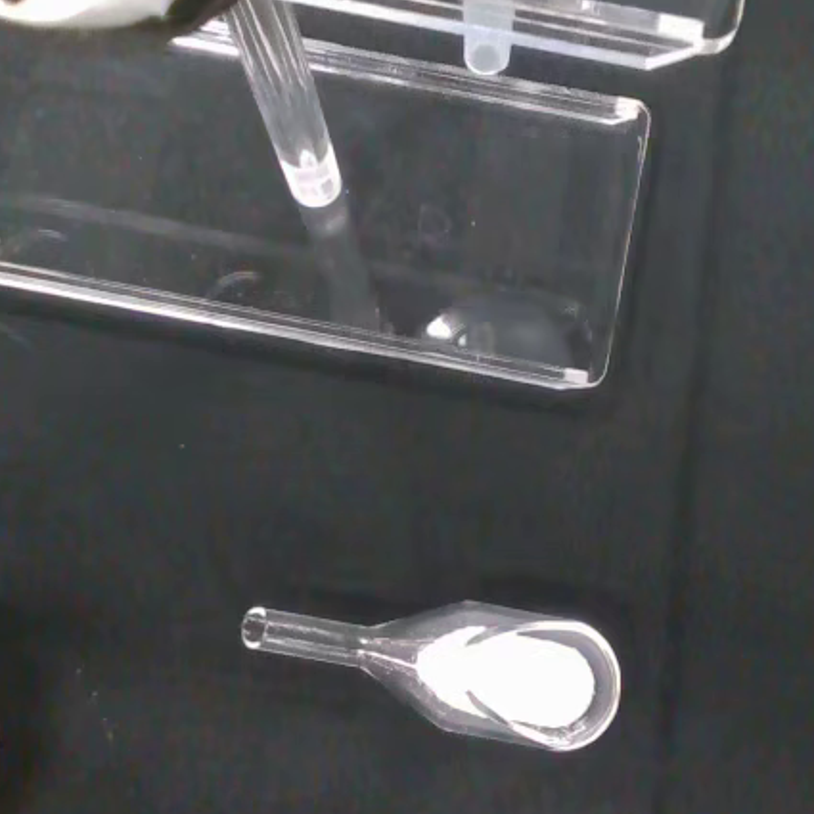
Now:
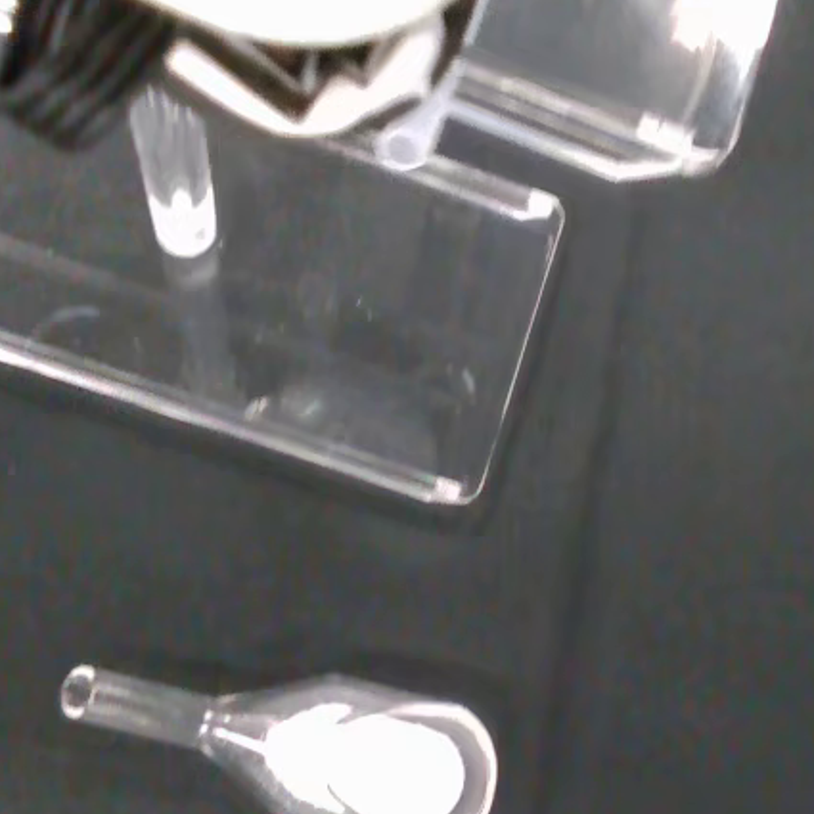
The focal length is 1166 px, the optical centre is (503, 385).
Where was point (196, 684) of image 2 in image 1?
[352, 618]
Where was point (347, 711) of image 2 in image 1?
[483, 631]
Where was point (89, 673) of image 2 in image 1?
[262, 612]
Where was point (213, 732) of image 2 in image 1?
[369, 655]
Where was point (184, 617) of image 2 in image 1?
[337, 563]
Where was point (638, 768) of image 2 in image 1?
[755, 672]
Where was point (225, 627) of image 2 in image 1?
[372, 569]
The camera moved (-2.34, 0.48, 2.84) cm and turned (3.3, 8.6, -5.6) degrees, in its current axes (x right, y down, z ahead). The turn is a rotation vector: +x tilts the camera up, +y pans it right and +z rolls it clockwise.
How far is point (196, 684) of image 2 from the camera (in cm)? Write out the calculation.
Same point in image 1: (352, 618)
Lens distortion: small
With the camera's turn undone = (352, 618) rotated by (-3.3, -8.6, 5.6) degrees = (139, 672)
Shift in x = 139 − 196 = -57 px
Pixels from centre = 139 − 503 = -364 px
Depth = (focal length × move right − pixels from centre × move ahead) ÷ shift = (1166 × (-2.34) − (-364) × 2.84) ÷ (-57) = (-2728.44 − (-1033.76)) ÷ (-57) = -1694.68 ÷ (-57) = 29.7 cm
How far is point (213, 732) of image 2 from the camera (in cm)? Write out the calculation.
Same point in image 1: (369, 655)
Lens distortion: small
With the camera's turn undone = (369, 655) rotated by (-3.3, -8.6, 5.6) degrees = (153, 713)
Shift in x = 153 − 213 = -60 px
Pixels from centre = 153 − 503 = -350 px
Depth = (focal length × move right − pixels from centre × move ahead) ÷ shift = (1166 × (-2.34) − (-350) × 2.84) ÷ (-60) = (-2728.44 − (-994)) ÷ (-60) = -1734.44 ÷ (-60) = 28.9 cm
